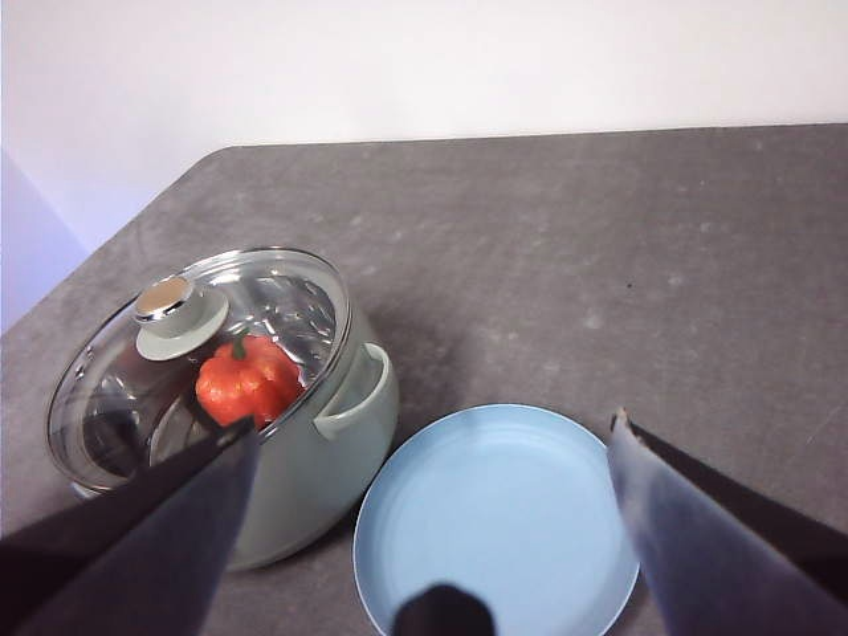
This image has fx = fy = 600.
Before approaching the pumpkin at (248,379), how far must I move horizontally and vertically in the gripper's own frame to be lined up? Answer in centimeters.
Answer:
Aligning the claw with the pumpkin at (248,379) in the gripper's frame takes 14.5 cm left and 14.4 cm down.
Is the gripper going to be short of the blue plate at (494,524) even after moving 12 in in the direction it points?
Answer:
No
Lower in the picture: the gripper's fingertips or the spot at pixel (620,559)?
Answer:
The spot at pixel (620,559) is lower in the picture.
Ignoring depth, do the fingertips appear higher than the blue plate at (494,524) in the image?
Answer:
Yes.
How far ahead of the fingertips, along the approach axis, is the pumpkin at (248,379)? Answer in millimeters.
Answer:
Roughly 305 mm ahead of the tips.
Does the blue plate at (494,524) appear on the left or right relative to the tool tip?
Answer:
Right, as far as I can tell.
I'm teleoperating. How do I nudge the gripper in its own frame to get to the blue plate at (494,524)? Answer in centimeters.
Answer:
Move the gripper 4.4 cm right, 22.4 cm down and 23.3 cm forward.
